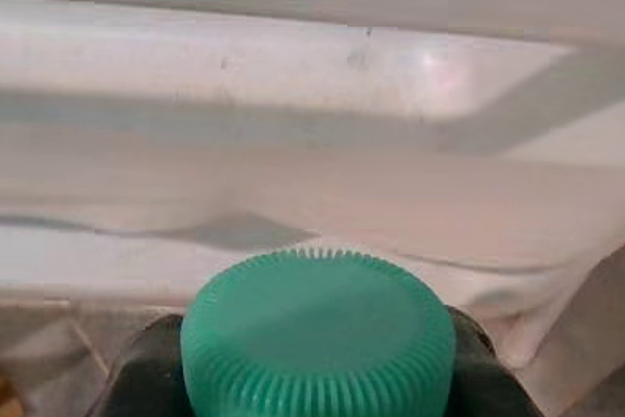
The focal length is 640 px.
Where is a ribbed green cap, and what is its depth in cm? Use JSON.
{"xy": [318, 353], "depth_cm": 6.6}
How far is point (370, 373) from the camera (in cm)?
6.4
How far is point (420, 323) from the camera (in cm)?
7.0
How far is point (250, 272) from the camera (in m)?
0.079
